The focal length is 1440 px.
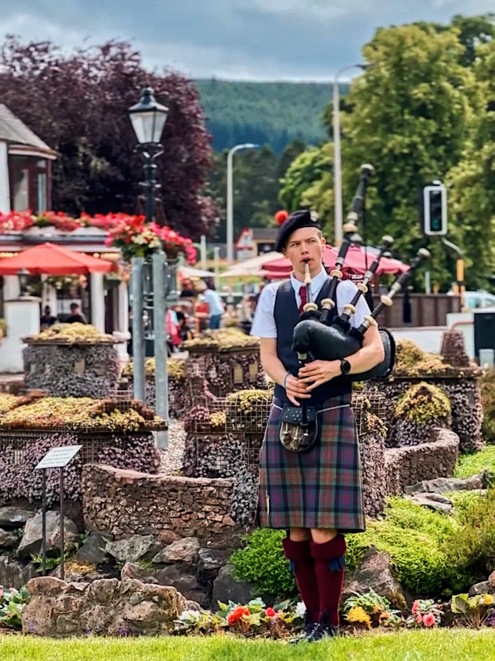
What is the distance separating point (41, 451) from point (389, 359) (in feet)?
15.5

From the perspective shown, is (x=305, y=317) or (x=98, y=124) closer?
(x=305, y=317)

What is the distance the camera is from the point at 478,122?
138 ft

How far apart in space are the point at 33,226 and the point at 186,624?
2739cm

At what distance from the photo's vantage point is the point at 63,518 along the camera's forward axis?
9.48m

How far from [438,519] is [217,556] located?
153 centimetres

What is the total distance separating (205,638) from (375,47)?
2134 inches

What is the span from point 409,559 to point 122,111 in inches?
1814

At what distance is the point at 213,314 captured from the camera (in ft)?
122

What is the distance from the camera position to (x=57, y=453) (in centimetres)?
883

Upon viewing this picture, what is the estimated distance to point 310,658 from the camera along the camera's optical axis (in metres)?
6.44

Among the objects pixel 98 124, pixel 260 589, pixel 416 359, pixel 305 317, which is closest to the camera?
pixel 305 317

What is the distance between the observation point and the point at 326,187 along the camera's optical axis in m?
61.2

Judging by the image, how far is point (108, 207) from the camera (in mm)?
53875

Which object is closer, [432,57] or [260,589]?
[260,589]

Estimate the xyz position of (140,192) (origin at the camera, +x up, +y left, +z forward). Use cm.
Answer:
(514, 398, 5353)

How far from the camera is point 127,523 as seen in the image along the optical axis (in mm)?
10133

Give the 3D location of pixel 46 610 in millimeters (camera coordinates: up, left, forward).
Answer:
(-1531, 1100, 7879)

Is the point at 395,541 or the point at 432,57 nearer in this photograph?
the point at 395,541

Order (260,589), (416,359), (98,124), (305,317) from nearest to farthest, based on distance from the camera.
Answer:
(305,317), (260,589), (416,359), (98,124)

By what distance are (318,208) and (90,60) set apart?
38.7ft

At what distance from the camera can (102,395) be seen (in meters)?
18.8

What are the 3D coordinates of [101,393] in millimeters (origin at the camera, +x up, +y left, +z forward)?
(-820, 1913, 18828)
